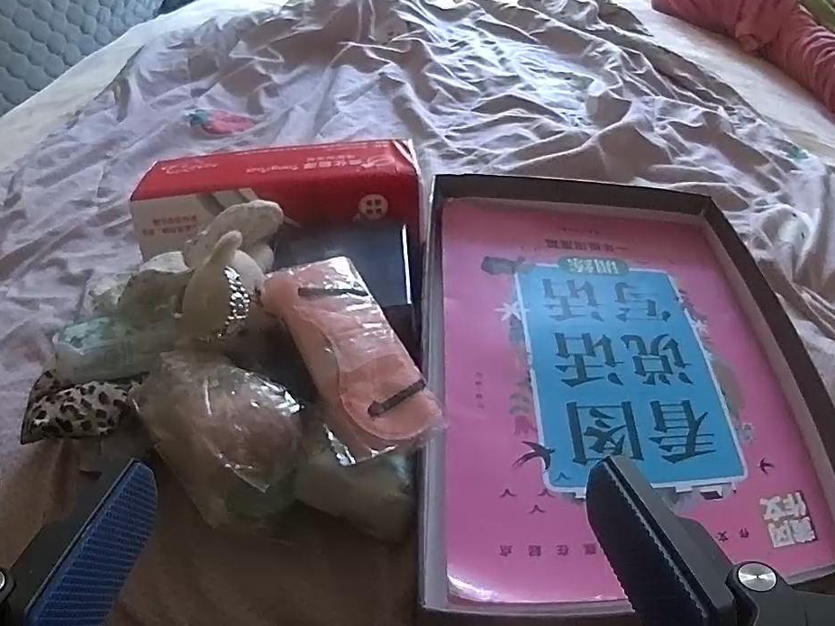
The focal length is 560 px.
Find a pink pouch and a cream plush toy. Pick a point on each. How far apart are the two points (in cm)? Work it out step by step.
Pink pouch: at (349, 358), depth ≈ 22.3 cm
Cream plush toy: at (216, 281), depth ≈ 23.2 cm
Gap in the image plane ≈ 6.6 cm
Depth gap = 23.2 − 22.3 = 0.9 cm
Straight-line distance = √(gap in the image plane² + depth gap²) = √(6.6² + 0.9²) = 6.7 cm
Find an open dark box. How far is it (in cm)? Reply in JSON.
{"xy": [794, 338], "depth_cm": 26.3}
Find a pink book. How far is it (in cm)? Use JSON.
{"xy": [603, 390], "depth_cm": 28.0}
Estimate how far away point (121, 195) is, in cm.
46.1
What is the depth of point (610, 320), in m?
0.32
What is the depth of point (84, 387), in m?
0.22
